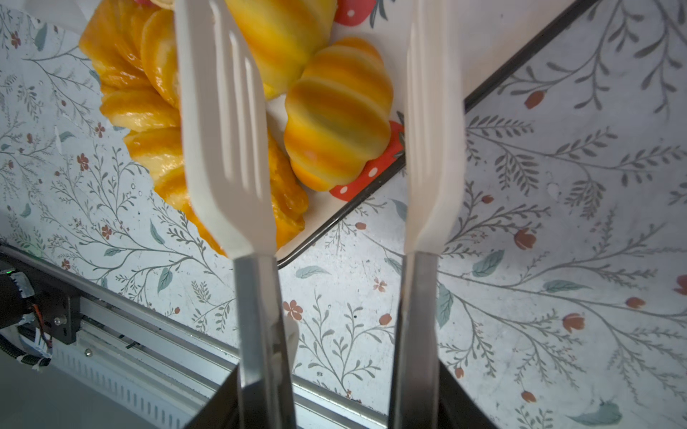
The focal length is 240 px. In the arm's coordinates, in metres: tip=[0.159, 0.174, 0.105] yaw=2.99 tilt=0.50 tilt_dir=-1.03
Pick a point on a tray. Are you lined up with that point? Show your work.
Tray: pixel (383, 25)
Where the gripper would land: (379, 268)
Error right in the image ≈ 0.001 m
Error up in the image ≈ 0.159 m
Image right, in the arm's axes = (cos(yaw), sin(yaw)) = (cos(2.99), sin(2.99)) = (-0.989, 0.151)
Image up, in the arm's axes = (-sin(yaw), cos(yaw)) = (-0.151, -0.989)
Move = error right × image right + error up × image up = 0.001 × (-0.989, 0.151) + 0.159 × (-0.151, -0.989) = (-0.025, -0.157) m
Goal = tip + move = (0.159, 0.174) + (-0.025, -0.157) = (0.134, 0.017) m
Length of the move = √((-0.025)² + (-0.157)²) = 0.159 m
Lined up (within 0.02 m)? 0.159 ≥ 0.02, so no
